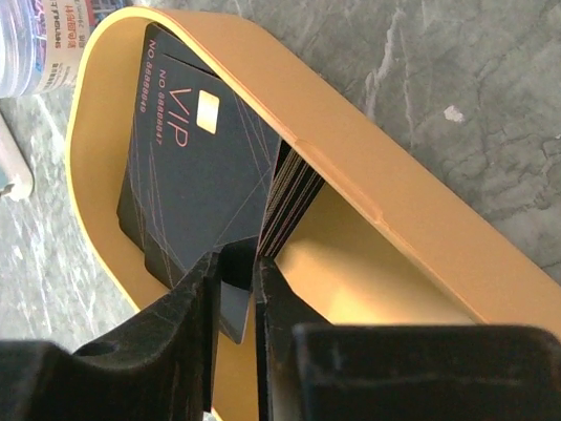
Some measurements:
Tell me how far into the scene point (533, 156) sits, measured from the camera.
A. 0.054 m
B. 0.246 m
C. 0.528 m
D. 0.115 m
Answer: D
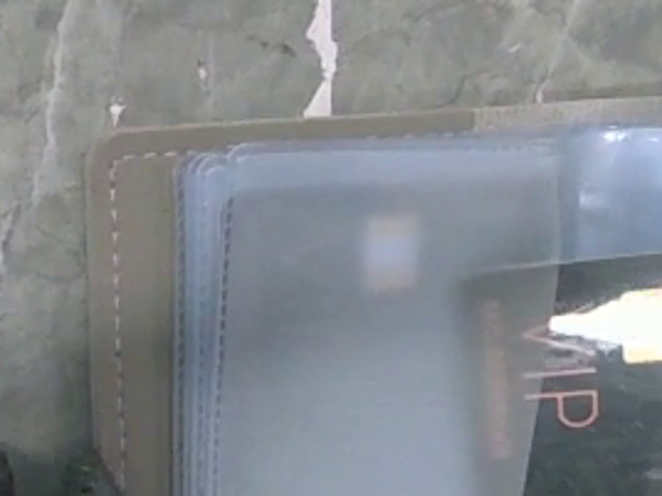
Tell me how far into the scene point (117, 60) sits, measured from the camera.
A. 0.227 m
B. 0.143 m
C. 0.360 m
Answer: B
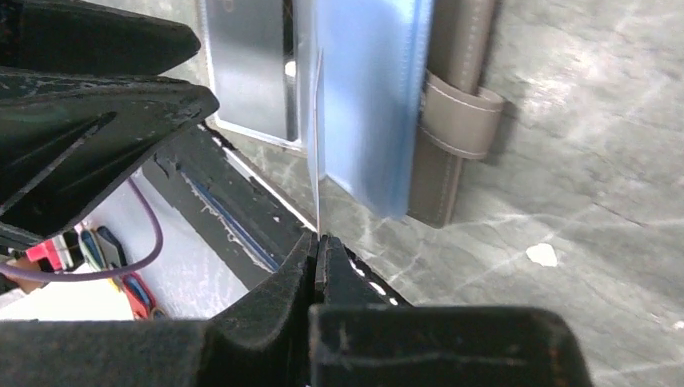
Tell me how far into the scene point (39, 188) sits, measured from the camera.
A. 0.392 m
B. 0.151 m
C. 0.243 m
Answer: B
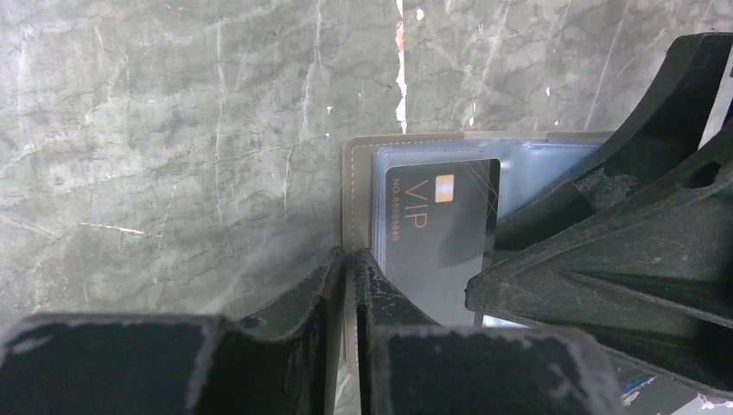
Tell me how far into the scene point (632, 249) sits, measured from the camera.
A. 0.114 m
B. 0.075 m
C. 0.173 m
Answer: A
